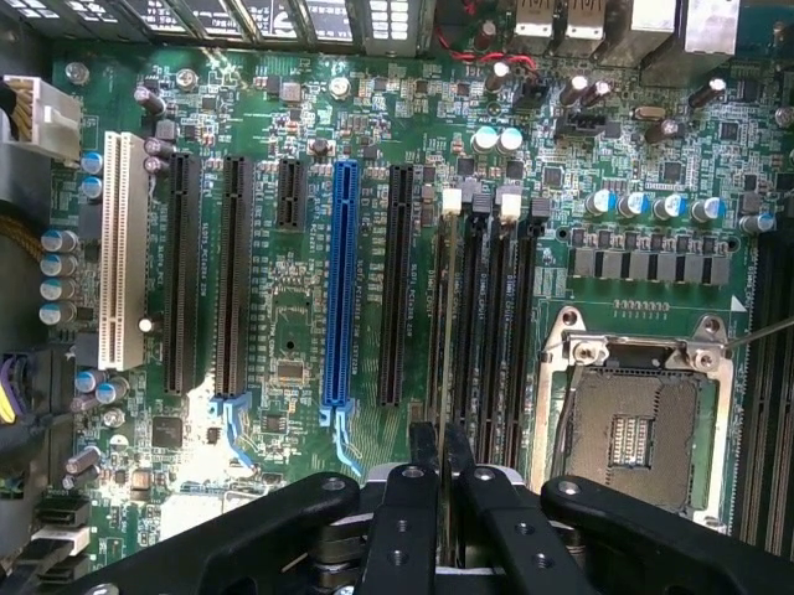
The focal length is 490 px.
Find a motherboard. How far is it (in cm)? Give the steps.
Pixel: (367, 247)
Endpoints: (73, 304), (748, 312)
Size in the image = √((748 − 73)² + (312 − 304)²) = 675 px
Real size ≈ 26.1 cm
Distance from the camera = focal length × real size / size in the image = 490 × 26.1 / 675 = 18.9 cm
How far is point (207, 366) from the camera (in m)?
0.188
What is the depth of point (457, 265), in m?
0.187
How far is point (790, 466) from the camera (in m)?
0.190
